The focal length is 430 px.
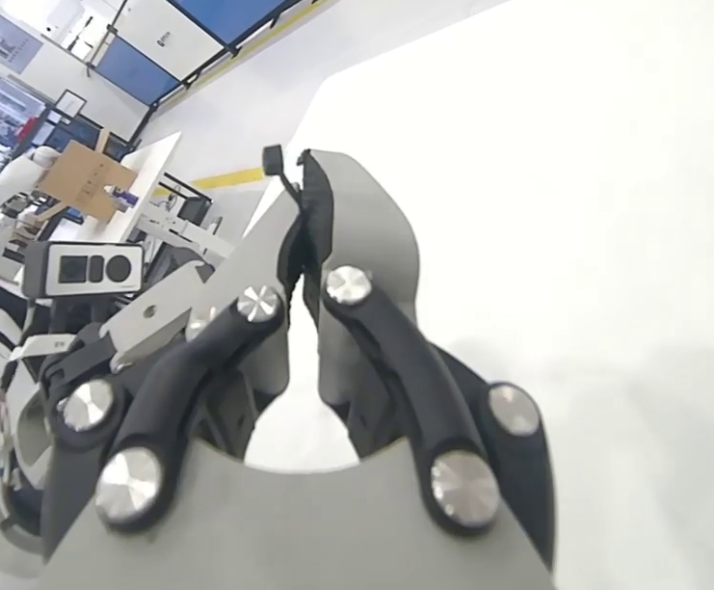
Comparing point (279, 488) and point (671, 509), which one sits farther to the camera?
point (671, 509)

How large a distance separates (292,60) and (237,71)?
110.5cm

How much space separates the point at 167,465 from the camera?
6.8cm

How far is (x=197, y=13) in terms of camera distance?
3518mm

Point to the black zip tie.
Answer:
[274,161]

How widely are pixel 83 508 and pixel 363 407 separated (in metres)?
0.049

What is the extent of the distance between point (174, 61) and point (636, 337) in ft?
17.527

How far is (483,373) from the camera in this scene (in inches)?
12.95

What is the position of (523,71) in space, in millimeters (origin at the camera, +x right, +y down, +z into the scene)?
(163, -216, 383)

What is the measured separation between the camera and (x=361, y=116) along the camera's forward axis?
56.7 centimetres

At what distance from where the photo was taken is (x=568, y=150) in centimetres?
32.7

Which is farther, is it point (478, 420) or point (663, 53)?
point (663, 53)

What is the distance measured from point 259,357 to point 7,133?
540.5cm

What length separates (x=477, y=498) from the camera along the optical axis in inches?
2.63

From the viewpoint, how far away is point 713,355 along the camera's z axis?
244mm

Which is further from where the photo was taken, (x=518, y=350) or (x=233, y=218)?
(x=233, y=218)

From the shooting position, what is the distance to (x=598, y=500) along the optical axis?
265mm

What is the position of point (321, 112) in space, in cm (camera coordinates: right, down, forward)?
(-6.0, -30.4, 66.3)
